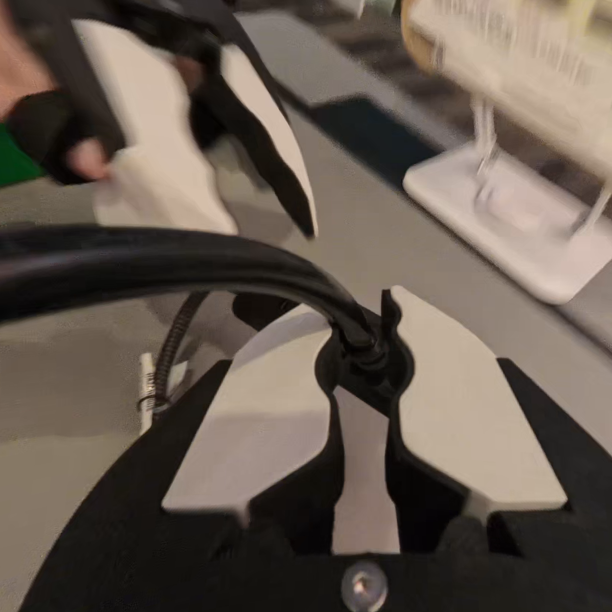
How far from the camera would you say the spot at pixel (x=186, y=77) is?
Answer:
about 19.8 centimetres
Is the spot at pixel (x=576, y=66) more remote from the camera than the plug at (x=365, y=346)?
Answer:
yes
Which one is more in the foreground, the spot at pixel (x=147, y=479) or the spot at pixel (x=595, y=136)?
Answer:
the spot at pixel (x=147, y=479)
Using depth, how far is the plug at (x=365, y=346) from the spot at pixel (x=595, y=136)?
Answer:
about 27.0 centimetres
Give me the direct distance from the spot at pixel (x=576, y=66) to the spot at pixel (x=211, y=139).
Answer:
about 26.1 centimetres
